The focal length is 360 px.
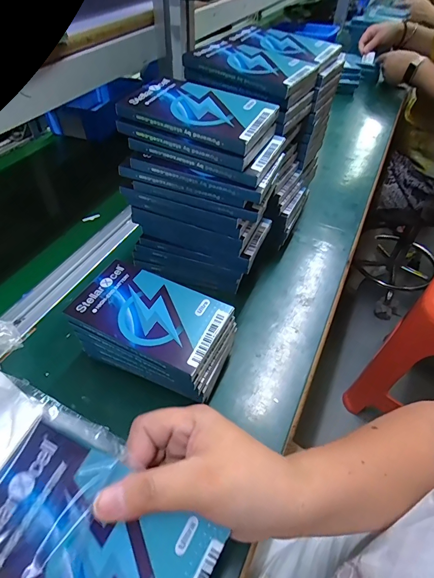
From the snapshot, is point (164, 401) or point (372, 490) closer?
point (372, 490)

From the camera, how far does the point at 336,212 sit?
56.6 centimetres

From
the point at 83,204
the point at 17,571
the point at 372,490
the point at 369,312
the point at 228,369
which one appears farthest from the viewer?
the point at 369,312

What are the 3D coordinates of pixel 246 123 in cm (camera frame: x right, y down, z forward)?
(2.6, -14.6, 31.9)

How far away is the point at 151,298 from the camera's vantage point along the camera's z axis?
1.091 feet

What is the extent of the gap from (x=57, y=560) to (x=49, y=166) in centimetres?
77.7

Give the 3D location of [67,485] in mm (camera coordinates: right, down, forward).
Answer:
(-81, 107, 196)

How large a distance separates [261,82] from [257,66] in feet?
0.114

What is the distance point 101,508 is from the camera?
0.190 metres

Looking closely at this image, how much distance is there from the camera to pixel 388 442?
0.896 ft

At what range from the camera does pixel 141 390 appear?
0.350 metres

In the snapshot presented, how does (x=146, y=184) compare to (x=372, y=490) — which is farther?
(x=146, y=184)

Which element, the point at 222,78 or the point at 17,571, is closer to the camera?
the point at 17,571

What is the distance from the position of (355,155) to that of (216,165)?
0.514 m

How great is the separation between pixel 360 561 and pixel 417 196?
3.179 ft

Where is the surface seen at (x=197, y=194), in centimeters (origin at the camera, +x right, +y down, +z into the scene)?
(-1.8, -9.1, 35.0)

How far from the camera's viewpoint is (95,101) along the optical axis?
0.833m

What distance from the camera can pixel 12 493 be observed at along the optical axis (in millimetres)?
186

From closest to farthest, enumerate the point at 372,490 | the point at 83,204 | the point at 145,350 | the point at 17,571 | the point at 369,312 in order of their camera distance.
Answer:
the point at 17,571
the point at 372,490
the point at 145,350
the point at 83,204
the point at 369,312

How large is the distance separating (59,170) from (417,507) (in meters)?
0.835

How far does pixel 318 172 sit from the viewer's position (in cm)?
62.8

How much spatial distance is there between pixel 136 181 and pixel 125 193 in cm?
2.7

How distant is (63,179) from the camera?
807 mm
